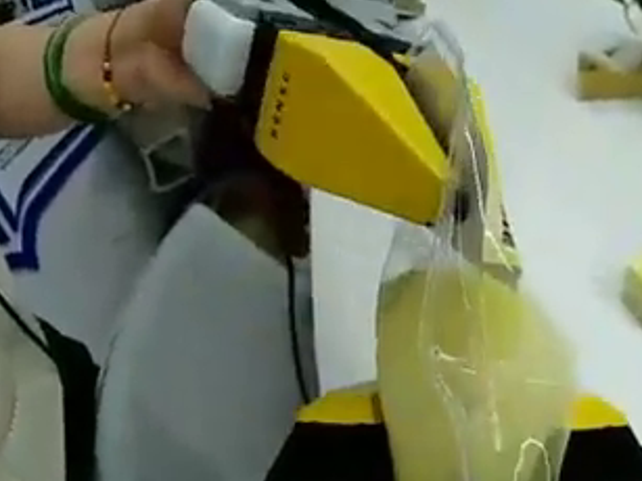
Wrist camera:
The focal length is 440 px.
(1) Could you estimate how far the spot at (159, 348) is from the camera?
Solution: 14.1 inches
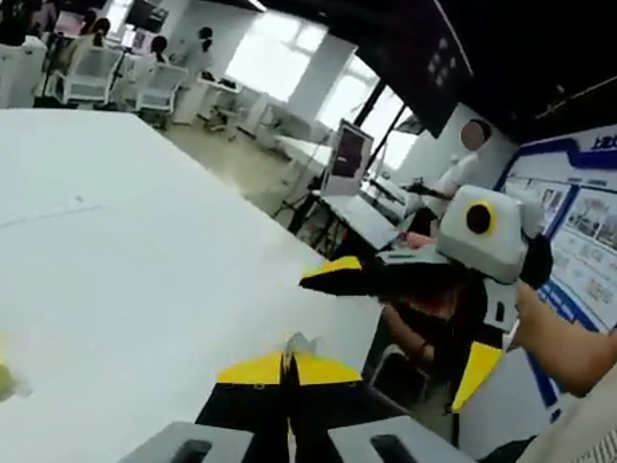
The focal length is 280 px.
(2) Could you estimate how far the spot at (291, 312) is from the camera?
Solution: 20.4 inches
